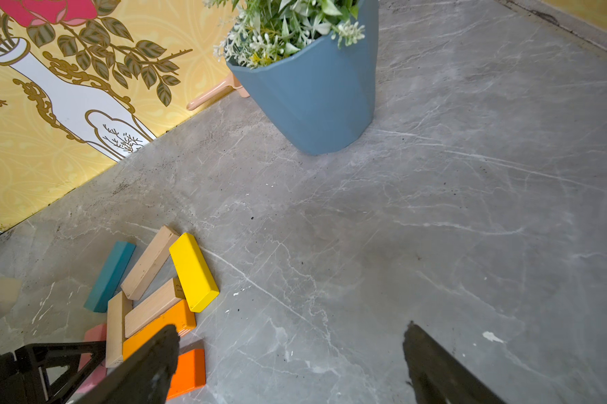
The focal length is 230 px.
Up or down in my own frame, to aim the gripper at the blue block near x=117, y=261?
down
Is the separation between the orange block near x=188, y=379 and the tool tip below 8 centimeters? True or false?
false
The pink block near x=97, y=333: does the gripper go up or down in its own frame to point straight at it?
down
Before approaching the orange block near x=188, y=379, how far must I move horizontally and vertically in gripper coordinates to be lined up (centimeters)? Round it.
9 centimeters to the left; 14 centimeters down
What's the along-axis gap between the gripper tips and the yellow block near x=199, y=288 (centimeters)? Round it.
about 12 centimeters
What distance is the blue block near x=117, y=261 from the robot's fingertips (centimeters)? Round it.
about 34 centimeters
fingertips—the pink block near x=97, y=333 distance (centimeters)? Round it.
about 32 centimeters
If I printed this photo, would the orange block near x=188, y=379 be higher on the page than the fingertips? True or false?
false
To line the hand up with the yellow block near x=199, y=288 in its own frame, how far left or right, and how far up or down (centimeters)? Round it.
9 centimeters to the left; 10 centimeters down
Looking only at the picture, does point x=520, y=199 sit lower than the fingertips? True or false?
false
